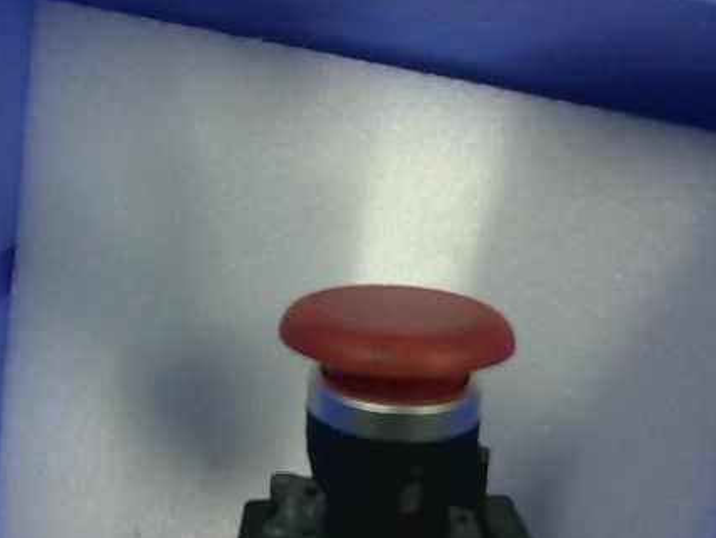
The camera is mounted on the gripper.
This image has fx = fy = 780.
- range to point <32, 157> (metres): 0.161
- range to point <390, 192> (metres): 0.170
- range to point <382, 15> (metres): 0.148
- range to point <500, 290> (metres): 0.176
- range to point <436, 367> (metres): 0.131
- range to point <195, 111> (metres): 0.162
